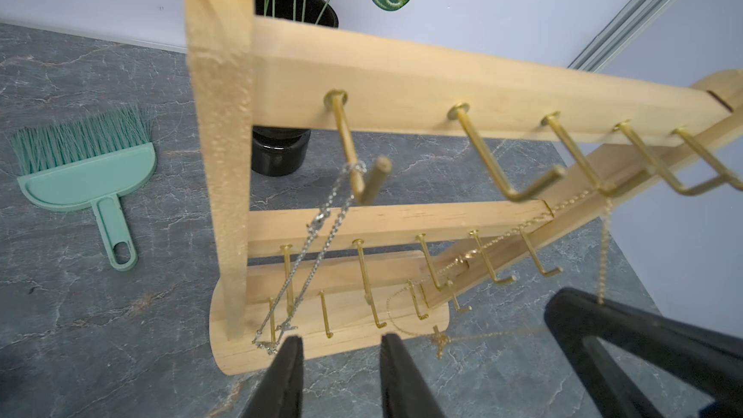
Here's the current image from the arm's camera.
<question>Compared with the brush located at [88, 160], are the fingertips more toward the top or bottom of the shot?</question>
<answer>Bottom.</answer>
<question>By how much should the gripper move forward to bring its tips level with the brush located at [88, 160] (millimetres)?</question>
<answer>234 mm.</answer>
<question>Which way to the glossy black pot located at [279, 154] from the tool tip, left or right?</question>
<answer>Left.</answer>
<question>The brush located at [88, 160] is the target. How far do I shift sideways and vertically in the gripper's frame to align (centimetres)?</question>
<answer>27 cm left, 3 cm down.</answer>
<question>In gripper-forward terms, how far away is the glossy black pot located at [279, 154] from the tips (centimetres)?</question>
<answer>26 cm.</answer>
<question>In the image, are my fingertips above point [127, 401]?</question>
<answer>Yes.</answer>
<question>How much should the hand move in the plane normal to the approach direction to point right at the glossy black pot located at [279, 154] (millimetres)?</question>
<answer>67 mm left, 35 mm down.</answer>
